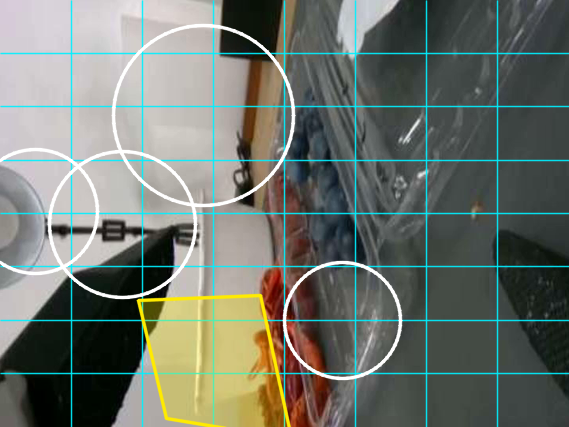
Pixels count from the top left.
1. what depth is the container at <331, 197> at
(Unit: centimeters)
around 22.0 cm
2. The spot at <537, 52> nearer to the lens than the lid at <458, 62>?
yes
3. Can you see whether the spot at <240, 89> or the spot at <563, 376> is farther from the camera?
the spot at <240, 89>
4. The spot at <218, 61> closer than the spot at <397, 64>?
no
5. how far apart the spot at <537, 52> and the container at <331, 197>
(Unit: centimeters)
around 12.2 cm
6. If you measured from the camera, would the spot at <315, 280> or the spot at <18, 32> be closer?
the spot at <315, 280>
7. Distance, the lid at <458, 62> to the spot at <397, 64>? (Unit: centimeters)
around 4.9 cm
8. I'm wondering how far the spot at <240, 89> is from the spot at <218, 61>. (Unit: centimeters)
around 6.1 cm
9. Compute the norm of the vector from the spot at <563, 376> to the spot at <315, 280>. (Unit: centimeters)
around 22.3 cm
